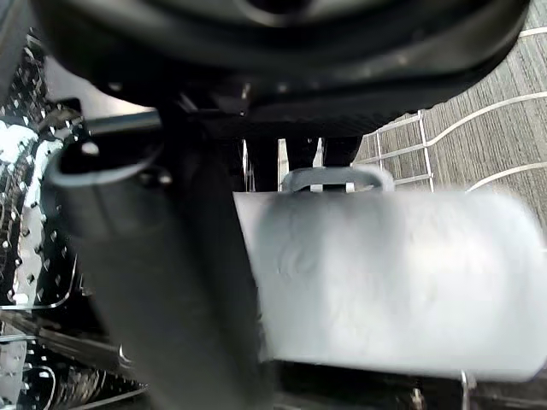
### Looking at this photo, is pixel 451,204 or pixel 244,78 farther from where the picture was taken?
pixel 451,204

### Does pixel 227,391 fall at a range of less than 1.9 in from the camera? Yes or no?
no

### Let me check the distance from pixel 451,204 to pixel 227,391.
3.7 in

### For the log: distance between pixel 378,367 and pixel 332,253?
1.5 in

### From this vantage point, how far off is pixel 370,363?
3.3 in

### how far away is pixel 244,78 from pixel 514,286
3.9 in

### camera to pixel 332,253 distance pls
3.5 in

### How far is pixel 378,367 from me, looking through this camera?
3.3 in

